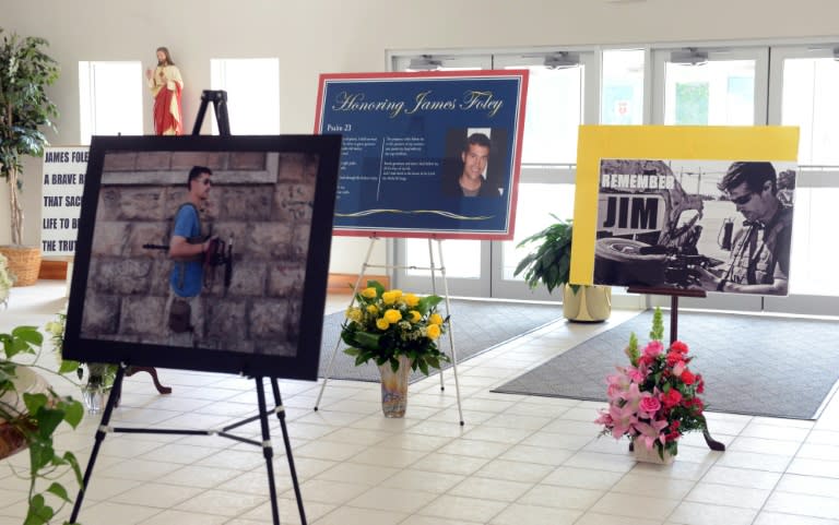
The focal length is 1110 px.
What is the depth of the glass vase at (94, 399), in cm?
550.0
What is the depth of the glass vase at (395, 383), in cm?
549.2
